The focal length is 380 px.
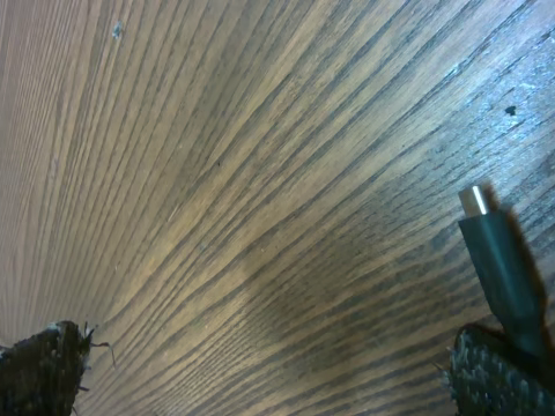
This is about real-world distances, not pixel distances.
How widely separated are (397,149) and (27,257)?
0.309 meters

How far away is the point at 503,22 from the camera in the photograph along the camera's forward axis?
8.2 cm

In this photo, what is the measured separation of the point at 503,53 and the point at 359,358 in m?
0.093

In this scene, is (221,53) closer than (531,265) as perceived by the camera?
No

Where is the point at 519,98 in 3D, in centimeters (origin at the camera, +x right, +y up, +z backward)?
(5.4, 2.4, -8.3)

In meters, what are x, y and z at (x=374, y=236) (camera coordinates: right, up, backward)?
(0.028, -0.008, -0.109)

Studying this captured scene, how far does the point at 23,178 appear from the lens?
27.7cm

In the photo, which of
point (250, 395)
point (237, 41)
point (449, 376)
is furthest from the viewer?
point (250, 395)

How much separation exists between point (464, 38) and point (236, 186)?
0.086 metres

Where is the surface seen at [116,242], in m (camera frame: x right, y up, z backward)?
(-0.088, -0.019, -0.203)

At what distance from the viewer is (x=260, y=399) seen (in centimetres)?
15.0

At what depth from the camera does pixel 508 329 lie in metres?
0.087

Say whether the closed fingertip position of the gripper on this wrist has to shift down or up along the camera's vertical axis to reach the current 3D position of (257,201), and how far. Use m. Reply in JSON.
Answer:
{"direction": "up", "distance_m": 0.037}

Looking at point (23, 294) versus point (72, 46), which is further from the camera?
point (23, 294)

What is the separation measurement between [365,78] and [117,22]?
13.1 cm

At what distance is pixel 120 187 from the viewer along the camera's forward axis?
19.2 centimetres

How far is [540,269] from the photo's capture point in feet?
0.279

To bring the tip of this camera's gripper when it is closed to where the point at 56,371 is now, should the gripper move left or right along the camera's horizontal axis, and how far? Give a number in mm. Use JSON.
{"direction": "left", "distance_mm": 45}

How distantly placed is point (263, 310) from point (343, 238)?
0.047 metres

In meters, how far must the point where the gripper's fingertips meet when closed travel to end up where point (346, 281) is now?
0.034

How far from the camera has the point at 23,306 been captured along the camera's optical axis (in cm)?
32.1

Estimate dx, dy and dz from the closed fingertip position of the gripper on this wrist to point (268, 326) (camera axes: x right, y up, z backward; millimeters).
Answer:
(-3, -10, -46)

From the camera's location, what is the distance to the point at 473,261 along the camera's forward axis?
0.091 metres

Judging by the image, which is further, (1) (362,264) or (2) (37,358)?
(1) (362,264)

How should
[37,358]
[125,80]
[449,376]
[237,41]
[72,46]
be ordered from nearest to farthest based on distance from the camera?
[37,358] → [449,376] → [237,41] → [125,80] → [72,46]

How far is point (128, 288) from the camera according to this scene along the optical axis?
0.202 meters

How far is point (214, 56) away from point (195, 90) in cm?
1.6
